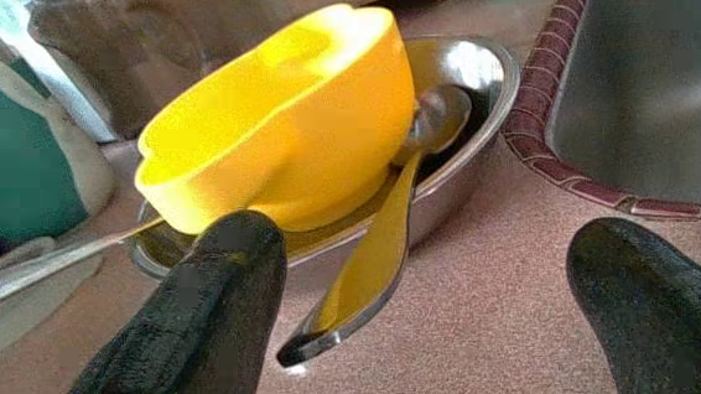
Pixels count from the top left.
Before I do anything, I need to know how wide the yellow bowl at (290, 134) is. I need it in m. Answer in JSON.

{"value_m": 0.096}

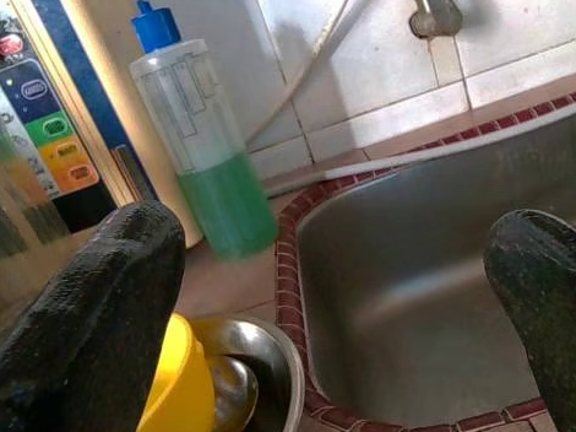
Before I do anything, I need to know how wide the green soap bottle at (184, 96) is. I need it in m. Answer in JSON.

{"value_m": 0.055}

